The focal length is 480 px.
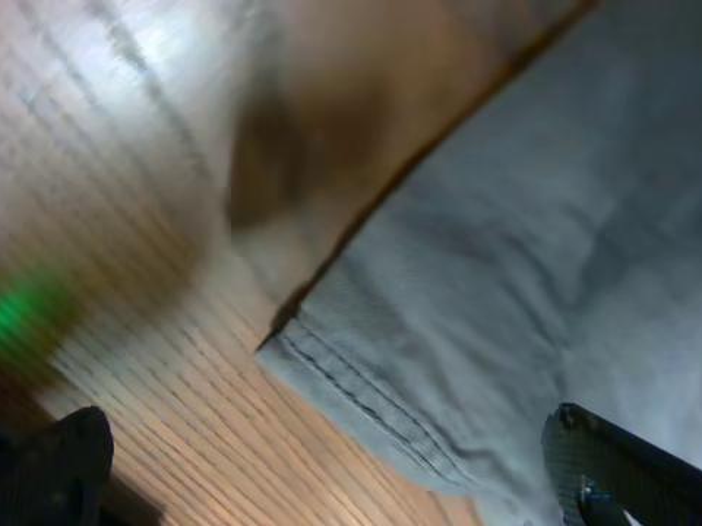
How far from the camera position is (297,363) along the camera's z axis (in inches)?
5.95

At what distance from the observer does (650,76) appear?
0.108m

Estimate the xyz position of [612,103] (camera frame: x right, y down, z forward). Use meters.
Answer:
(0.059, -0.037, 0.111)

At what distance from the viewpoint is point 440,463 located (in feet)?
0.593

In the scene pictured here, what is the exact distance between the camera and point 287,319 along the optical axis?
14.1 cm

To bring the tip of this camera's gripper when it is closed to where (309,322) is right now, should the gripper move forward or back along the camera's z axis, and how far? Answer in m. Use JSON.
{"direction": "forward", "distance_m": 0.047}

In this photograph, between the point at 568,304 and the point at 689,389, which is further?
the point at 689,389

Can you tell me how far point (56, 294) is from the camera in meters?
0.134

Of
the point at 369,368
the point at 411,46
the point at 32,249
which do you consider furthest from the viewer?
the point at 369,368

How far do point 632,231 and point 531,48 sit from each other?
58 mm

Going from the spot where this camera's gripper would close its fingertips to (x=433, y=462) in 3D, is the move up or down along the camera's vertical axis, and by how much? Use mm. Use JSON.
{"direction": "down", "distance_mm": 41}

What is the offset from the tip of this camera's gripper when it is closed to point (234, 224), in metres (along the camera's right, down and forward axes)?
(-0.025, -0.044, 0.029)

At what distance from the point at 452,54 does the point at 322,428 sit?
126 millimetres

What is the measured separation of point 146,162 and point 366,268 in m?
0.063

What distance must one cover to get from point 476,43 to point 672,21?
1.60 inches

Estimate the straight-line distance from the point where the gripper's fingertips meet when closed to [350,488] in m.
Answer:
0.108

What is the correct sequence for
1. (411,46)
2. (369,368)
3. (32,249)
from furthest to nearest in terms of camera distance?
(369,368) → (32,249) → (411,46)

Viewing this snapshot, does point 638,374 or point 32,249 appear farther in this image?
point 638,374

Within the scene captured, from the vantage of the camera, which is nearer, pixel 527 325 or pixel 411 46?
pixel 411 46

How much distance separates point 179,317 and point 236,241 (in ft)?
0.108

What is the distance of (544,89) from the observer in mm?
109

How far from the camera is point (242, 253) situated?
5.08 inches

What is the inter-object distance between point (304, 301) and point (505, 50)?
3.22 inches

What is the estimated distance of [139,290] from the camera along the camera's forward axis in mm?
134

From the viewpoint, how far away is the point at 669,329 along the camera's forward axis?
148 millimetres

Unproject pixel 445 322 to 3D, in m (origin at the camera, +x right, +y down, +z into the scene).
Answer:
(0.028, 0.018, 0.144)

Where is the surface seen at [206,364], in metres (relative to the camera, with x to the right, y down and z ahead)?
(-0.046, 0.033, 0.150)
